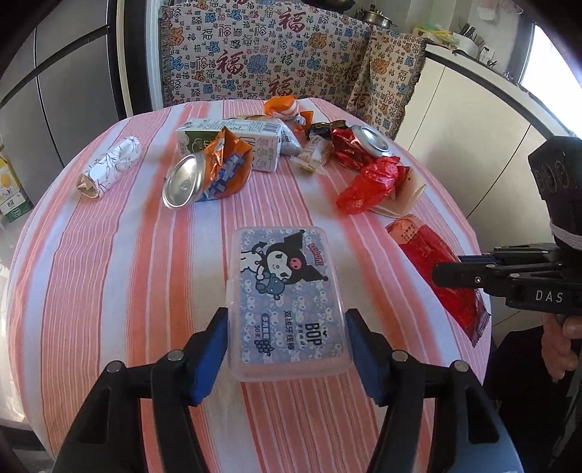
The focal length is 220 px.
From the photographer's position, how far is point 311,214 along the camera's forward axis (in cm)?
21.6

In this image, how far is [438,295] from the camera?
0.479 feet

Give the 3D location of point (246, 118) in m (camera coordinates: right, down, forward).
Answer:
(-0.053, -0.172, 0.250)

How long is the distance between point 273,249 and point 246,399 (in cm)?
9.7

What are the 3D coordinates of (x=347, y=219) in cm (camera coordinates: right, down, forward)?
(6.1, -3.2, 22.1)

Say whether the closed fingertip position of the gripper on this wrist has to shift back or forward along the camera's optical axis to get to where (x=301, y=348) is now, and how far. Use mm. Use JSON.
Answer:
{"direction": "back", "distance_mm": 37}

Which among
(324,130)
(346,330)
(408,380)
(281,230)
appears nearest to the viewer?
(408,380)

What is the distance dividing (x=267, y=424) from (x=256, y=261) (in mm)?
104

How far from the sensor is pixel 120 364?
6.1 cm

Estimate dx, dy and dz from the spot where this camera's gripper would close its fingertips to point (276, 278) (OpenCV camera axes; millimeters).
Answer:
(-5, -21, -17)

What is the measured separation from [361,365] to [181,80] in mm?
1100

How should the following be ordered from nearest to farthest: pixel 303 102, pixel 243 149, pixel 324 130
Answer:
pixel 243 149 < pixel 324 130 < pixel 303 102

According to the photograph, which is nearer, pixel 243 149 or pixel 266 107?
pixel 243 149

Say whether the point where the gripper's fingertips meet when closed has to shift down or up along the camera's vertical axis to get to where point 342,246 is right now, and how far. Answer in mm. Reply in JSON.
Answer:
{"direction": "up", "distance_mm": 39}

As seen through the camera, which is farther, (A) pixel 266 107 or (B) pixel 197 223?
(A) pixel 266 107

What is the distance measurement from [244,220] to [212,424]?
0.17 m

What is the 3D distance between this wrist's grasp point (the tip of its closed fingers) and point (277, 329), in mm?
34

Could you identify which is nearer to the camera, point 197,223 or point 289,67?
point 197,223

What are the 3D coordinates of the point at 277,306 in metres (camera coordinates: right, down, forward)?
(-0.005, 0.027, 0.104)

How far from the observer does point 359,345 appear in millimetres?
90

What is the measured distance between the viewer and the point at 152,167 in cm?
22.8

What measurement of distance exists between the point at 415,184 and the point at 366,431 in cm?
24.0

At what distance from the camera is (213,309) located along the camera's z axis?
0.15 m

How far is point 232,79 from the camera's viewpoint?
2.486 ft

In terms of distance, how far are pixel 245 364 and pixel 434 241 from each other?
15.6 cm

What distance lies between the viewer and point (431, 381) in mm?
60

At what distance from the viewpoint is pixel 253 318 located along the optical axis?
99mm
